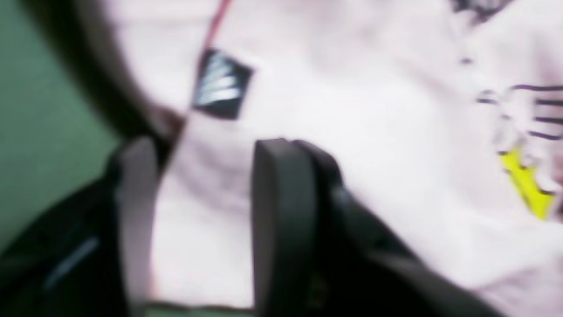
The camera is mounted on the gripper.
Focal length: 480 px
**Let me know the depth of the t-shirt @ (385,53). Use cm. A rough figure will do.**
22 centimetres.

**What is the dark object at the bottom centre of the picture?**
It is a finger of the gripper.

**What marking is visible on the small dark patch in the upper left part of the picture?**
The dark patch bears pale stripes.

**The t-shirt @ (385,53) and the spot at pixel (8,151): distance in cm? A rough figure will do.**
16 centimetres.

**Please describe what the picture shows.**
The picture shows a blurred close view of a pale pinkish-white piece of fabric with dark and yellow printed details, lying on a green surface behind dark gripper fingers.

